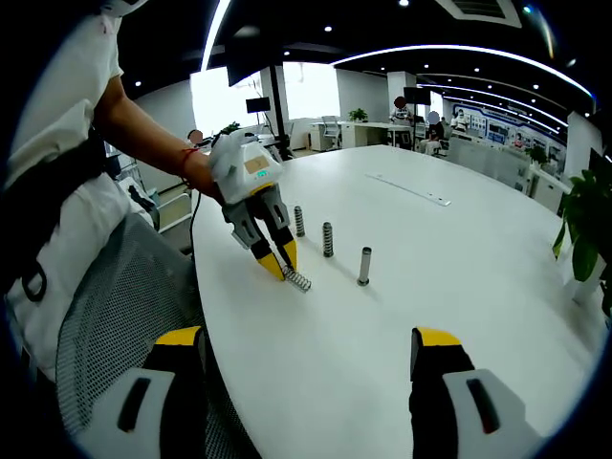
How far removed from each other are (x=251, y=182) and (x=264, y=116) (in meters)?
4.361

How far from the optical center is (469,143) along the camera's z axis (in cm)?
75.3

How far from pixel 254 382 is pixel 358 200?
449mm

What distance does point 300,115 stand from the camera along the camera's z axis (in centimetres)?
445.1

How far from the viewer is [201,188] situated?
0.249 m

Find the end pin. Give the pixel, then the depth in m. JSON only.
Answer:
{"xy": [298, 220], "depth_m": 0.362}

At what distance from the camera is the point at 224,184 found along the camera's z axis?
0.683 ft

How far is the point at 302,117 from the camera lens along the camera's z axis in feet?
14.730

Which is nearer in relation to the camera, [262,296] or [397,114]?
[262,296]

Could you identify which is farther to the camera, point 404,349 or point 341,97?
point 341,97

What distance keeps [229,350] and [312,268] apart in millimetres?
171

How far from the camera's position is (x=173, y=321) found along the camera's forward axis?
0.224m

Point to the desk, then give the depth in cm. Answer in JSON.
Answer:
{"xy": [411, 288], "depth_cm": 25.2}

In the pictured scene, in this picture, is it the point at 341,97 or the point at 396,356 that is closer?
the point at 396,356

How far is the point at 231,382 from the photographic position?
0.540 feet

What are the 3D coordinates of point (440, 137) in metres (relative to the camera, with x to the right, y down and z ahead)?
(2.754, -2.109, 3.210)

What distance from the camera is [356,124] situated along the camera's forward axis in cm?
338.7

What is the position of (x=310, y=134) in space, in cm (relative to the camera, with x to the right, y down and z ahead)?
(2.0, -263.1, 468.8)

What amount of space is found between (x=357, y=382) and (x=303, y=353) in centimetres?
6.7
